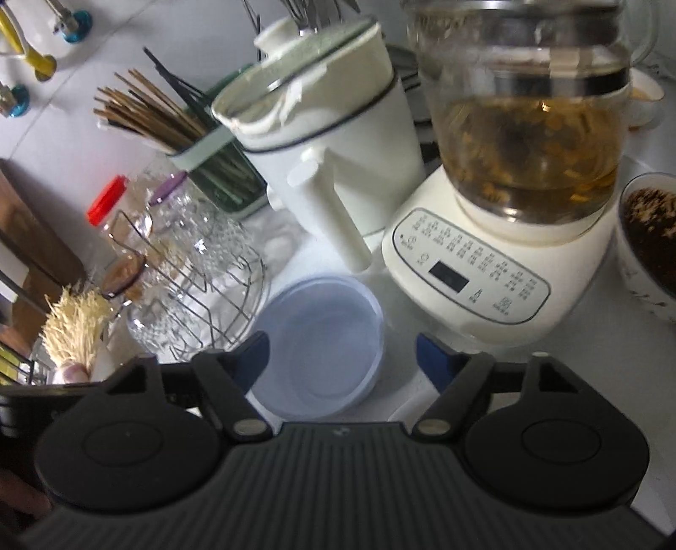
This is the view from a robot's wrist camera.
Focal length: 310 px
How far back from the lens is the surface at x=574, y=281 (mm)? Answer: 176 mm
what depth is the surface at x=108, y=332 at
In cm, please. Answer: 44 cm
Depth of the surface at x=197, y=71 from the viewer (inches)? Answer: 14 in
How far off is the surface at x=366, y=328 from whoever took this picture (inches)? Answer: 10 in
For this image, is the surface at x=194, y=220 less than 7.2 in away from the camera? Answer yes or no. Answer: No
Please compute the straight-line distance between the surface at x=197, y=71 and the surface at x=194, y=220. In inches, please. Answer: 10 in
